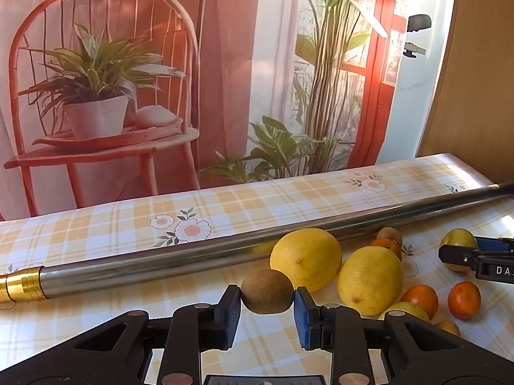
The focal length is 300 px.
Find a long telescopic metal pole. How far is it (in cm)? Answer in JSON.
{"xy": [33, 284], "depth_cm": 19.9}
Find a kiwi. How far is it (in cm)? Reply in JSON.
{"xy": [267, 291], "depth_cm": 14.3}
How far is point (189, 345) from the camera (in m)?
0.076
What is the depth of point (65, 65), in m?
0.426
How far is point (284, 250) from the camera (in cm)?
23.5
